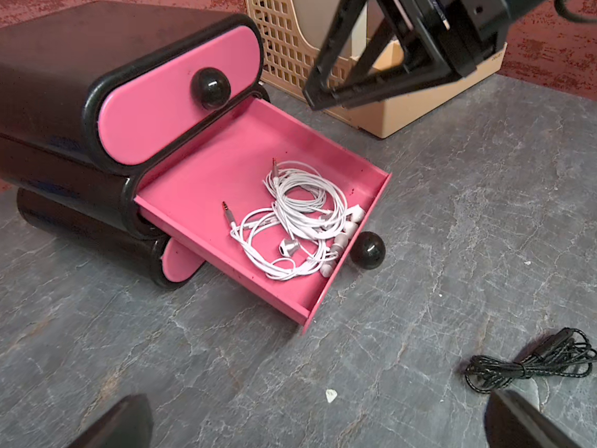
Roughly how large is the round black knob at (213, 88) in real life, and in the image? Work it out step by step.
Real size ≈ 2.9 cm
Opposite edges: (191, 88), (230, 88)
Apparent size = 230 − 191 = 39 px
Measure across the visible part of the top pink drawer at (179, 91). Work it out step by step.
Real size ≈ 5.0 cm
Opposite edges: (160, 65), (200, 121)
Apparent size = √((200 − 160)² + (121 − 65)²) = 69 px
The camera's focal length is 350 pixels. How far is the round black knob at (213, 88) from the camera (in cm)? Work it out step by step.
Distance from the camera = focal length × real size ÷ apparent size = 350 × 2.9 ÷ 39 = 26.0 cm
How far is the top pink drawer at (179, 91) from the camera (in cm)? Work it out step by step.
Distance from the camera = focal length × real size ÷ apparent size = 350 × 5.0 ÷ 69 = 25.4 cm
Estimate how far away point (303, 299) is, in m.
0.275
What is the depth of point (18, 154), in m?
0.302
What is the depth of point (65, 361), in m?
0.285
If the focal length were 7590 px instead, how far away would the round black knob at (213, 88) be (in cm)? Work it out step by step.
Distance from the camera = focal length × real size ÷ apparent size = 7590 × 2.9 ÷ 39 = 564.4 cm
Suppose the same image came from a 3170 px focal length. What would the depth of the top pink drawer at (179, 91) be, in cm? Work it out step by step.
Distance from the camera = focal length × real size ÷ apparent size = 3170 × 5.0 ÷ 69 = 229.7 cm
